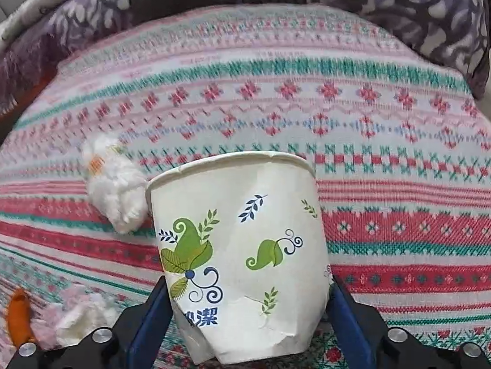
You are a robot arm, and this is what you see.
Q1. If the dented paper cup were moved to exactly where the white tissue ball is, would it look smaller in the photo?
A1. yes

Q2. From the camera's view, to catch the white tissue ball before it topples sideways into the dented paper cup, put the support on its right or left side?
A2. right

Q3. Moving the dented paper cup and the white tissue ball only sideways so that one eclipses the other as seen from the camera, which does the eclipsing, the white tissue ball or the dented paper cup?
A3. the dented paper cup

Q4. Suppose the image is cut in two down the middle and only the left piece is saved. Is the pink-and-white crumpled wad in the saved piece?
A4. yes

Q5. Would the claim 'the white tissue ball sits to the left of the dented paper cup from the camera's view' be a mistake?
A5. no

Q6. In top-left-origin pixel coordinates, is the y of the dented paper cup minus the y of the pink-and-white crumpled wad positive or negative?
A6. negative

